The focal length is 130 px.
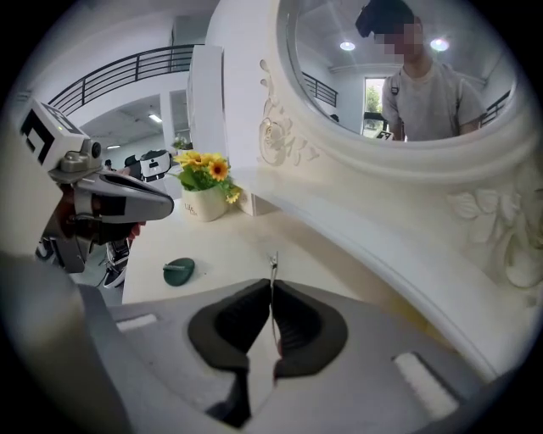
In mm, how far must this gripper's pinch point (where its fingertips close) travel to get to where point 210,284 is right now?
106

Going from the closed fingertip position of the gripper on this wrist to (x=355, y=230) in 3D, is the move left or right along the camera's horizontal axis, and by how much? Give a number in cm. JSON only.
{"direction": "right", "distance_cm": 9.4}

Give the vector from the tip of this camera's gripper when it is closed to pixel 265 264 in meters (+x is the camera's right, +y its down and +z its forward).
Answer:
(-0.002, 0.022, 0.087)

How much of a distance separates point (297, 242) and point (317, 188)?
11.5 centimetres

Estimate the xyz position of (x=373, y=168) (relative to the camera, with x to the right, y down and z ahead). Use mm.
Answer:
(140, -67, 142)

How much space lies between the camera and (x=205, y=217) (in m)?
0.287

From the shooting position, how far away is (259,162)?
405mm

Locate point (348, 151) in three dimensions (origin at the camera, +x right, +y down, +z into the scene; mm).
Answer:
(117, -101, 166)

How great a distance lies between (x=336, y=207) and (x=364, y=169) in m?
0.073

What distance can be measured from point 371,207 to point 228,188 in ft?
0.912

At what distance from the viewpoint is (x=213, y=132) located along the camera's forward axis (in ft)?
3.069

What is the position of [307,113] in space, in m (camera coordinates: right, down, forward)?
(0.068, -0.198, 0.199)

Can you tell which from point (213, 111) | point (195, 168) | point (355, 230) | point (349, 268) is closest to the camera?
point (355, 230)

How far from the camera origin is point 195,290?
0.492ft

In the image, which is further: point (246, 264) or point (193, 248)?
point (193, 248)

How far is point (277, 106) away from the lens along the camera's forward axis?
257 millimetres

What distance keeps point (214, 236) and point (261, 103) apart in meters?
0.407

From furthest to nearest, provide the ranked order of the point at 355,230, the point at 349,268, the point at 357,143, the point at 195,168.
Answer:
the point at 195,168 → the point at 349,268 → the point at 357,143 → the point at 355,230

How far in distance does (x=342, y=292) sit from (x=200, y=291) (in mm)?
196

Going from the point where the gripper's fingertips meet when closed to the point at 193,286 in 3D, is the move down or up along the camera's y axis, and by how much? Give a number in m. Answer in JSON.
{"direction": "down", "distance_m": 0.047}

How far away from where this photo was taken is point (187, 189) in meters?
0.270

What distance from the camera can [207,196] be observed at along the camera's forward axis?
0.272 metres

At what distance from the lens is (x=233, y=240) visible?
242 mm

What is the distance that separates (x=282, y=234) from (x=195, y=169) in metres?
0.233

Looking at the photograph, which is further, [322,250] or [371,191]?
[322,250]

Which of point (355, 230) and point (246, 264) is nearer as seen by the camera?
point (355, 230)

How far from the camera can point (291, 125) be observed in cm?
25.2
